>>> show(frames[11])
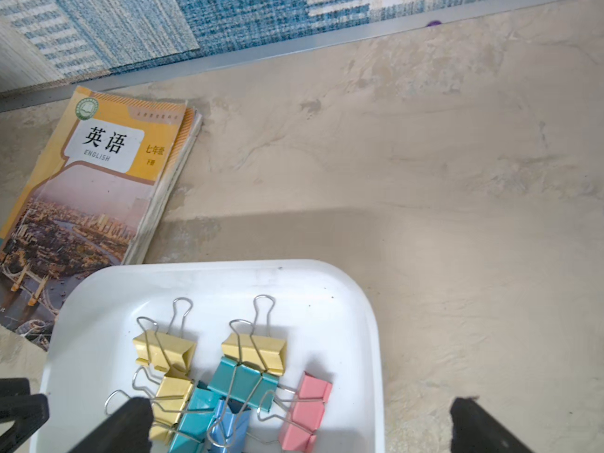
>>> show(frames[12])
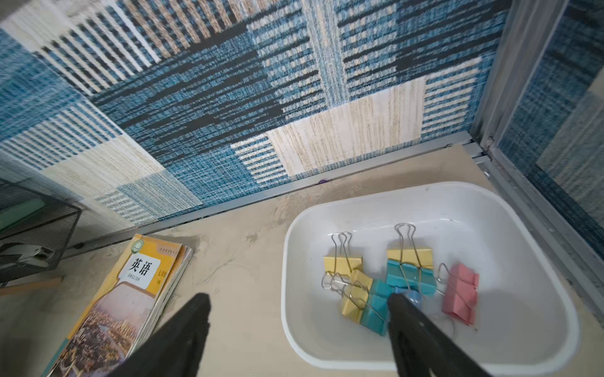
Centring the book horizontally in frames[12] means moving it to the right.
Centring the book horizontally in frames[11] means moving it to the right.
